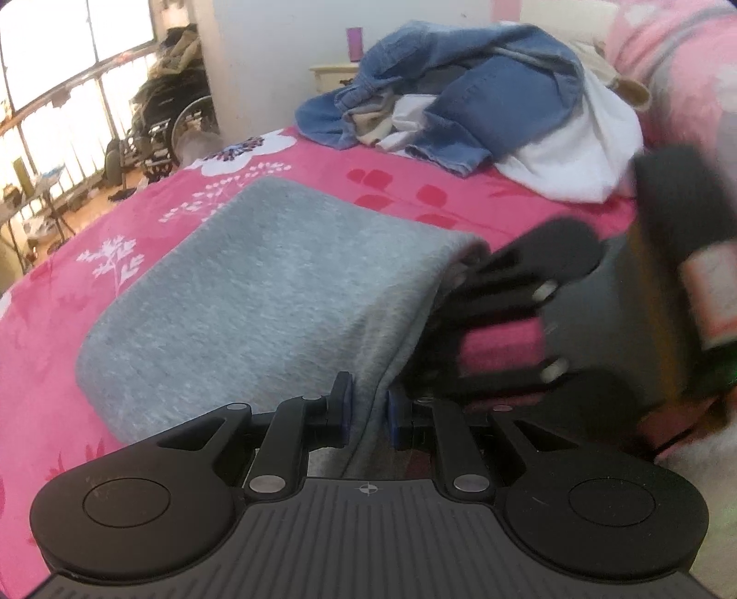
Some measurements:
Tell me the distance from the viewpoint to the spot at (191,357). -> 17.7 cm
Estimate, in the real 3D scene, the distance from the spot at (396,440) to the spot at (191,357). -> 13.8 cm
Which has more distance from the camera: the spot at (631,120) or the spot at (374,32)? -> the spot at (374,32)
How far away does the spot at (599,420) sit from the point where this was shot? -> 10.9 cm
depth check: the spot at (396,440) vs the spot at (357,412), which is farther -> the spot at (357,412)
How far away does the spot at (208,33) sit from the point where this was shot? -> 104.3 cm
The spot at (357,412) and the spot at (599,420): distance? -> 10.0 cm
